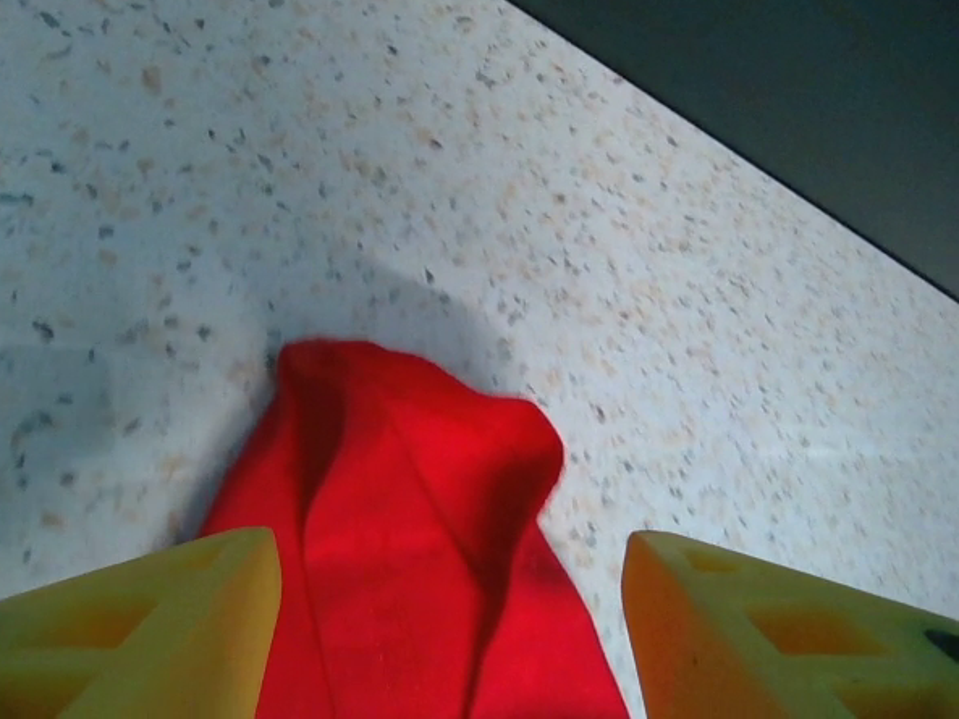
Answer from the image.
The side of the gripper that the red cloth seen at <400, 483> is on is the left.
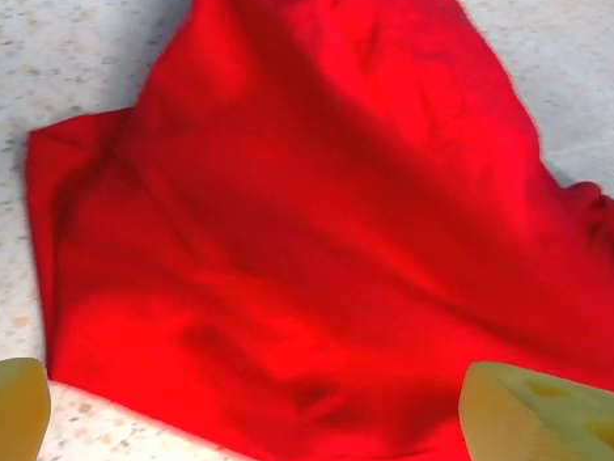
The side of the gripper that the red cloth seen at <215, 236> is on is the left.
